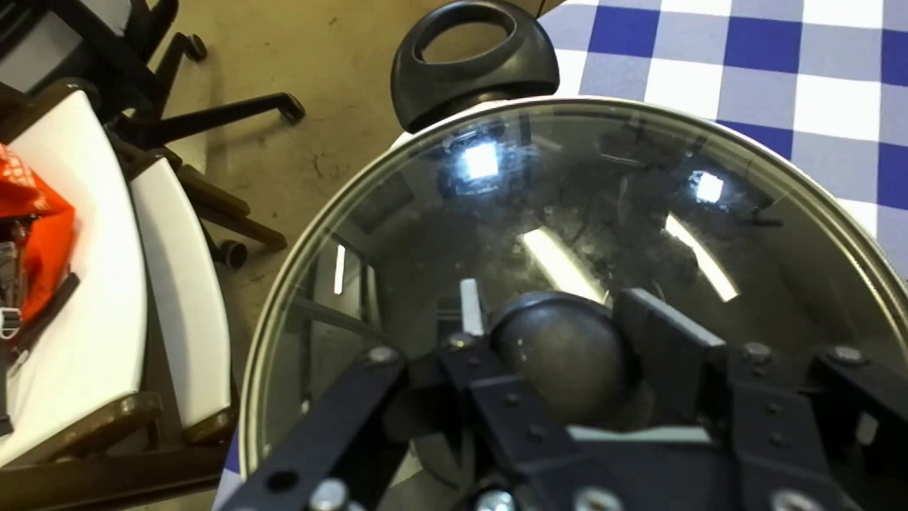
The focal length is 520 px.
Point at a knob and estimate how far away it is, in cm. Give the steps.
Pixel: (565, 355)
Endpoints: (518, 297), (622, 403)
Size in the image = √((622 - 518)² + (403 - 297)²) = 148 px
Physical size ≈ 4.2 cm
Distance from the camera = focal length × physical size / size in the image = 520 × 4.2 / 148 = 14.8 cm
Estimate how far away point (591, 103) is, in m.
0.213
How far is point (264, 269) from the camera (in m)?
1.162
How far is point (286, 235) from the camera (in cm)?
118.2
